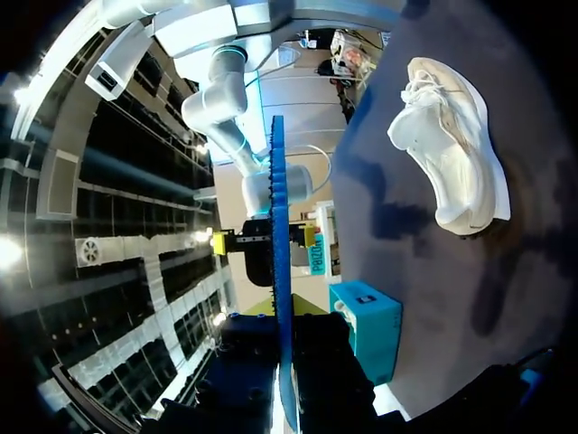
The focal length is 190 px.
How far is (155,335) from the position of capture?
3.067 m

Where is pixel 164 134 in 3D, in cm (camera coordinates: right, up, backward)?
(-336.1, 238.5, -405.1)

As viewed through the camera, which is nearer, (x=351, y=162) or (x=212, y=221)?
(x=351, y=162)

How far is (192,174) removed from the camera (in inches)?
213.12

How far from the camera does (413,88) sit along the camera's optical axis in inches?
6.75

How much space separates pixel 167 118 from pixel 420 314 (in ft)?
19.303

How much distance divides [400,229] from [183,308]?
5572 mm

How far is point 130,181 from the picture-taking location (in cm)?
308.7

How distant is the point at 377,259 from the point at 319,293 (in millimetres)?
2213

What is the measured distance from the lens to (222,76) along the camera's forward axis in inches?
15.96

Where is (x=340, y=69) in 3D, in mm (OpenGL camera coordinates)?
(671, 1907, -1765)

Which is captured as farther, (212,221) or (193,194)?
(212,221)

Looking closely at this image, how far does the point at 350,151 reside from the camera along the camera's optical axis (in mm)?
717

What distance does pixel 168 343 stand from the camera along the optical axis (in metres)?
3.383

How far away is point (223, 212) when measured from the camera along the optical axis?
231.9 cm

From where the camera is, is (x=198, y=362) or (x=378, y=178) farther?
(x=198, y=362)

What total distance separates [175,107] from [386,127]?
5.934m

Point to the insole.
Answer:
[281, 272]
